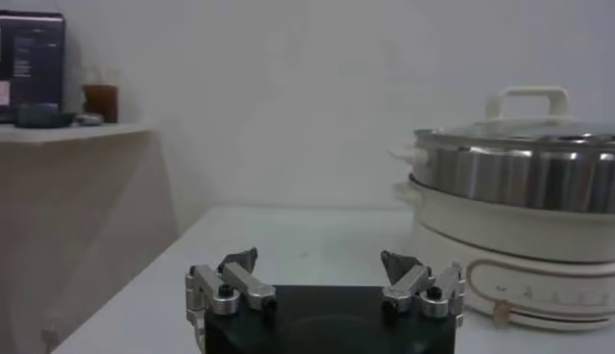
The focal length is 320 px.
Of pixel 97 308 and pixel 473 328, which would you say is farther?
pixel 97 308

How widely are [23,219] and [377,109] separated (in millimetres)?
1046

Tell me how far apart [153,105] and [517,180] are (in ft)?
2.73

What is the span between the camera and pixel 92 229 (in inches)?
36.25

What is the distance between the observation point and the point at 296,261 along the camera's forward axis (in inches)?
21.30

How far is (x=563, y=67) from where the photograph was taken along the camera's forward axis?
72.0 cm

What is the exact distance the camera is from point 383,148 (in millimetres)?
806

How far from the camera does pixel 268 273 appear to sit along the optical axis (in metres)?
0.50

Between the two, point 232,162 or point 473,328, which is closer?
point 473,328

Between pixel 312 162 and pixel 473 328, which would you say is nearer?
pixel 473 328

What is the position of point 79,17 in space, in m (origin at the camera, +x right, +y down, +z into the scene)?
(-0.587, -0.422, 0.807)

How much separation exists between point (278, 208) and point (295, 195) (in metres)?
0.06

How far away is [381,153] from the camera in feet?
2.66

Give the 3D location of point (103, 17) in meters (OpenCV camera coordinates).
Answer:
(-0.522, -0.419, 0.802)

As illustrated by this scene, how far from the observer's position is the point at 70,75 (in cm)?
82.4

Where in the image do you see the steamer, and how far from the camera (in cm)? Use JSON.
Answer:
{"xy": [508, 240], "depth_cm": 36.4}

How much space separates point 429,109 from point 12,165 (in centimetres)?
113.5

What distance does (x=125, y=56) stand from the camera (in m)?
0.82
